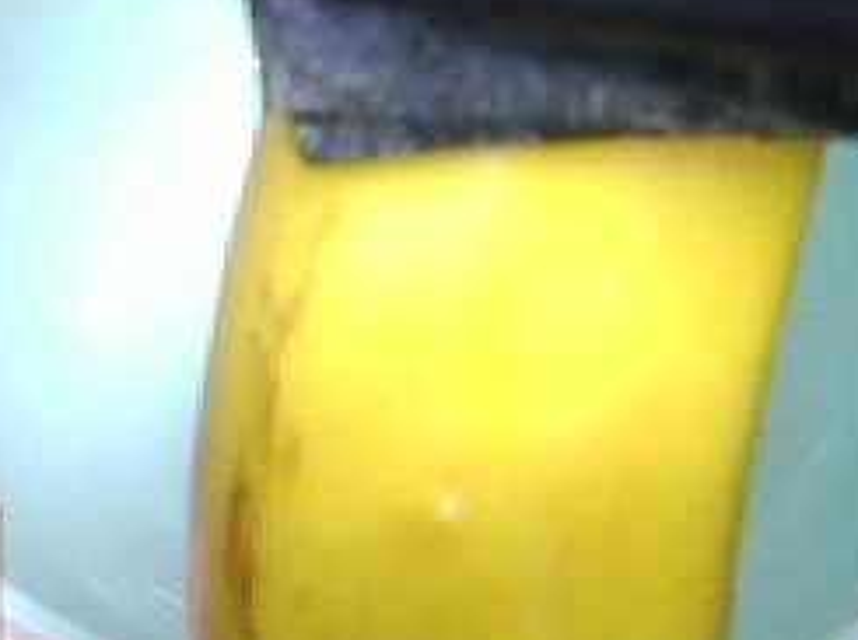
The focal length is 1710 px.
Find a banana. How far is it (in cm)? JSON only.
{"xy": [495, 554], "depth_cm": 9.7}
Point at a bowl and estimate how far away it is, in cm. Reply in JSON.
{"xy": [1, 173], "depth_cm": 30.1}
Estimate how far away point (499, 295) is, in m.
0.097
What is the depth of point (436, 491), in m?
0.097
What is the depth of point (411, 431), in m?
0.098
